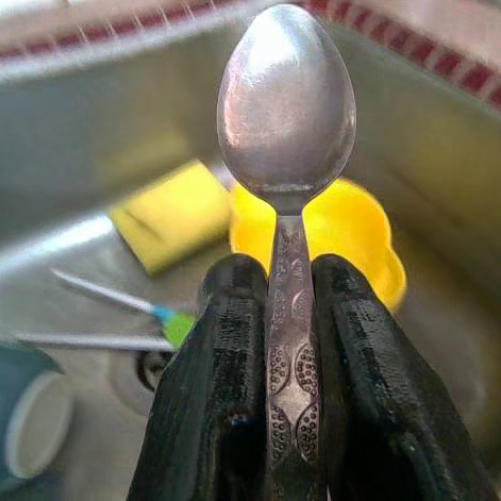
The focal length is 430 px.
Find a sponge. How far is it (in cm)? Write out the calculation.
Location: (173, 215)
Edge pixels: (127, 243), (226, 188)
Size in pixels = sqrt((226 - 127)**2 + (243 - 188)**2) = 113 px
Physical size ~ 8.9 cm
Distance = focal length * physical size / size in pixels = 430 * 8.9 / 113 = 33.9 cm
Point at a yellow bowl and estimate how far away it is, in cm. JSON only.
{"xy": [361, 230], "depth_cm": 28.8}
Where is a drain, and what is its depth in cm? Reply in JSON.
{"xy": [143, 371], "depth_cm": 29.2}
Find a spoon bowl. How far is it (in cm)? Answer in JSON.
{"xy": [284, 98], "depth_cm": 11.3}
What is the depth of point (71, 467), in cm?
25.1
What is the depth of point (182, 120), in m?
0.33
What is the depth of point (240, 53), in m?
0.12
